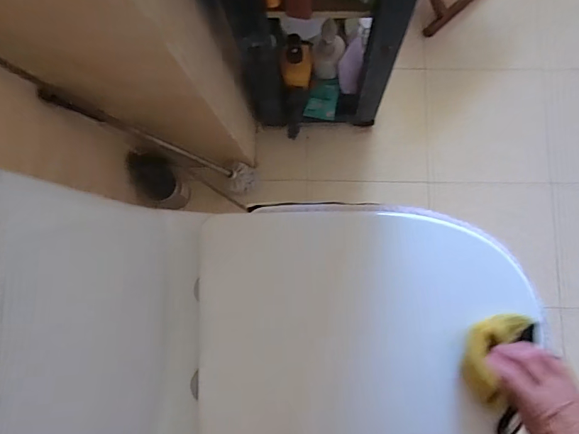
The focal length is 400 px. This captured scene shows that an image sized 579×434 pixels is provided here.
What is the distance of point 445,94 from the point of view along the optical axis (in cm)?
99.4

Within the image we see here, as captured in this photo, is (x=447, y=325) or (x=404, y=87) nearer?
(x=447, y=325)

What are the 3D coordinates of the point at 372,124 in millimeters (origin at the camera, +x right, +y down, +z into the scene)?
(206, -230, 991)

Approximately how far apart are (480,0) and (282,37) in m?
0.552

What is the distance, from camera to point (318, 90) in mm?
902

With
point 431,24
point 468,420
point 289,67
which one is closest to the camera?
point 468,420

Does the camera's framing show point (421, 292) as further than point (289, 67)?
No

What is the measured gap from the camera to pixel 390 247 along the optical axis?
0.546 meters

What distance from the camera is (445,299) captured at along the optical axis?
53.0 cm

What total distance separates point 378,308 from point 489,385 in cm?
16.0

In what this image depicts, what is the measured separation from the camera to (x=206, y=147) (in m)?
0.846

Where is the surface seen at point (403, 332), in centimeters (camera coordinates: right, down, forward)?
(15.5, 15.8, 53.9)

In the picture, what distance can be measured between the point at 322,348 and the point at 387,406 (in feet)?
0.365

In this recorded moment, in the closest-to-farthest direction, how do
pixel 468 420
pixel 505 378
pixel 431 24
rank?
1. pixel 505 378
2. pixel 468 420
3. pixel 431 24

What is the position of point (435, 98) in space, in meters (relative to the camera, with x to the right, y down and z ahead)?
(0.368, -0.299, 0.994)

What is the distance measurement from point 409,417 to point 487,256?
0.763 feet

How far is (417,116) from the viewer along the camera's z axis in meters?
0.987

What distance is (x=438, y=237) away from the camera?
530 mm

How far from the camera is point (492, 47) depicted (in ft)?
3.245

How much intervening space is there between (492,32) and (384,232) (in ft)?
2.513

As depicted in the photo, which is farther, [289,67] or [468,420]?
[289,67]

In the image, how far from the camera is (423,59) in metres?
1.005

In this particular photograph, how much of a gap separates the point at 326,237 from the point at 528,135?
69.9cm
